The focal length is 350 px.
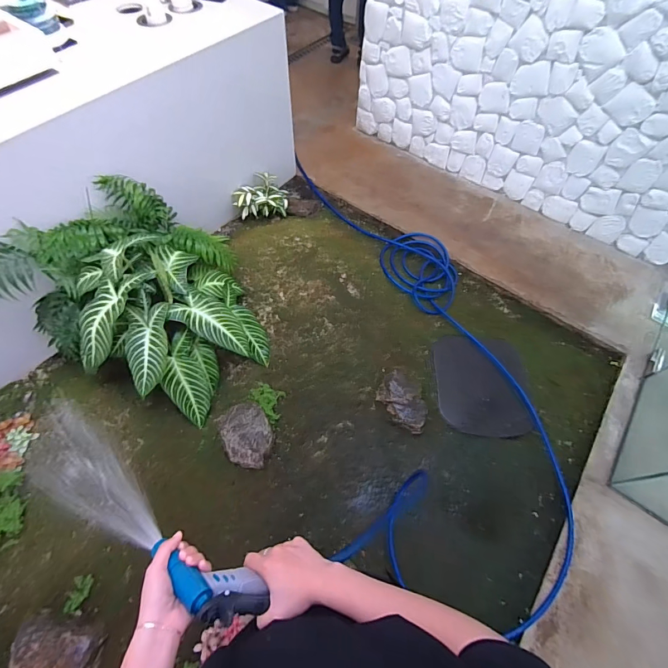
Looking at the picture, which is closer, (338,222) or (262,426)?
(262,426)

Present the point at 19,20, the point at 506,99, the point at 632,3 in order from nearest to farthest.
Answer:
the point at 19,20 → the point at 632,3 → the point at 506,99

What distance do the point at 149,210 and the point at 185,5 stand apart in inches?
32.63

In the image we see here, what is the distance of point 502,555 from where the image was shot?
3.912 ft

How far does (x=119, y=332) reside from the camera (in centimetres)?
122.6

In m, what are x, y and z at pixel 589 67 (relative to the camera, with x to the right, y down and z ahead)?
(1.023, -1.065, 1.415)

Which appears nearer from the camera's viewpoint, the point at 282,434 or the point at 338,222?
the point at 282,434

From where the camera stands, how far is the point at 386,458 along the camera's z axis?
1.347 meters

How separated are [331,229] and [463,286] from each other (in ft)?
2.386

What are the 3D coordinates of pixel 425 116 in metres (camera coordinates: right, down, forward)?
(0.492, -1.176, 1.909)

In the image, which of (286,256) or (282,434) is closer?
(282,434)

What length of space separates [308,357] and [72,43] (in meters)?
1.378

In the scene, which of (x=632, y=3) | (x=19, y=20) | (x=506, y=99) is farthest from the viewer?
(x=506, y=99)

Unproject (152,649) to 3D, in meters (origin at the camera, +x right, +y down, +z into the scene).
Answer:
(-0.190, 0.330, 0.371)

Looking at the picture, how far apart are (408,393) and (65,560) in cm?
130.2

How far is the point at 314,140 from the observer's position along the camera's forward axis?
2172 millimetres

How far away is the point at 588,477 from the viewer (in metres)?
1.273

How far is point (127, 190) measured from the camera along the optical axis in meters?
1.348

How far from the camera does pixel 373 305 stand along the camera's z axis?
1576 mm

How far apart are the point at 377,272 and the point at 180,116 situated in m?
1.049

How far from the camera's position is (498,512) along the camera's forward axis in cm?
125.5

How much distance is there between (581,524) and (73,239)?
1989 millimetres

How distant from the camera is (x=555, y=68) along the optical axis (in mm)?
1484
